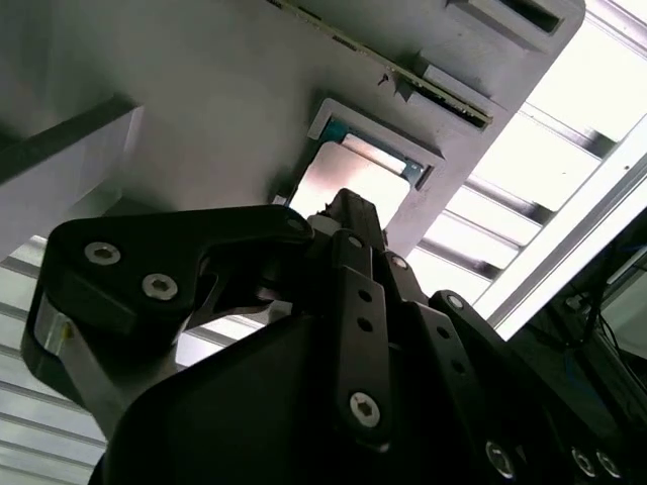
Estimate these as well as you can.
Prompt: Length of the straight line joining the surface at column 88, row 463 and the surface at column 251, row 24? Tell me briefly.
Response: Somewhere around 0.369 metres.

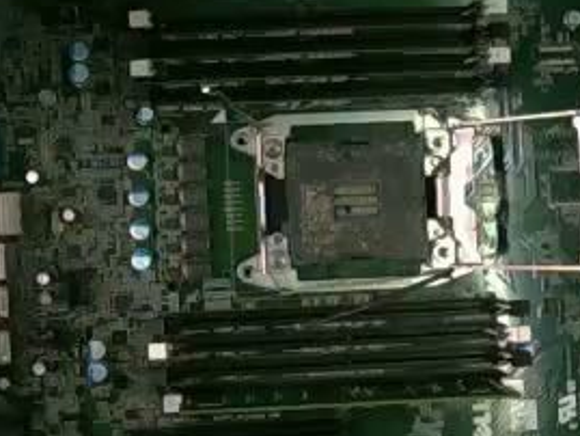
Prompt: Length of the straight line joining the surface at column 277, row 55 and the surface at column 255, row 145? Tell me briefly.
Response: Somewhere around 0.040 metres.

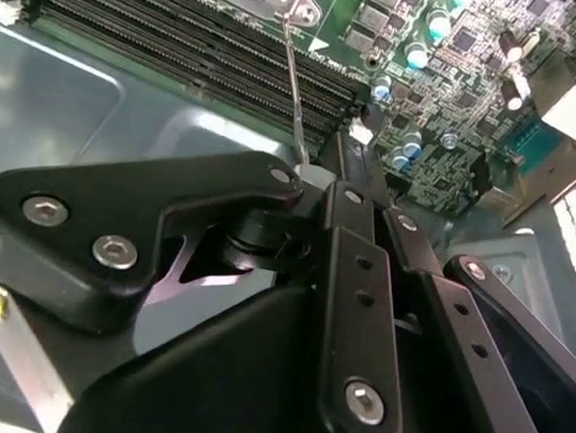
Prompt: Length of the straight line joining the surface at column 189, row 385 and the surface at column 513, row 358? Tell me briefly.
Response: Somewhere around 0.073 metres.

